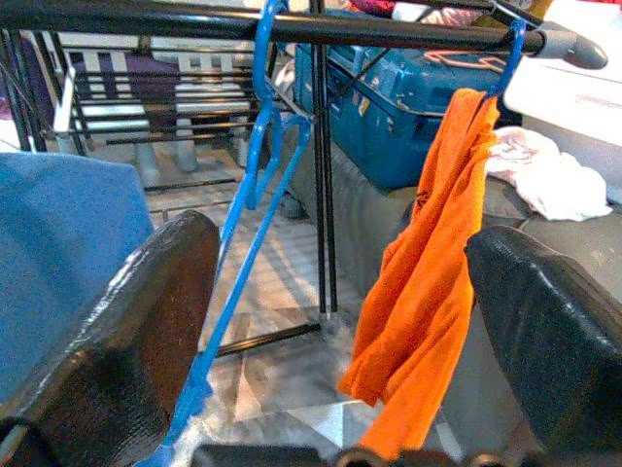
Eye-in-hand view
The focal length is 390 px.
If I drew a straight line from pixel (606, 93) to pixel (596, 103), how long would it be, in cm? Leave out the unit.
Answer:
1.8
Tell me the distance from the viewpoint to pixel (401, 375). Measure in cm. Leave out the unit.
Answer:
43.8
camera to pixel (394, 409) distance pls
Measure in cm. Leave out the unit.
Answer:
42.5
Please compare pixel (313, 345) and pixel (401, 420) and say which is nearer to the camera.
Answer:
pixel (401, 420)
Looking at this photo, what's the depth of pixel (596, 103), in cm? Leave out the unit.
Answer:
63.2
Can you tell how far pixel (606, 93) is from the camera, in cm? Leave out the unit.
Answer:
62.0
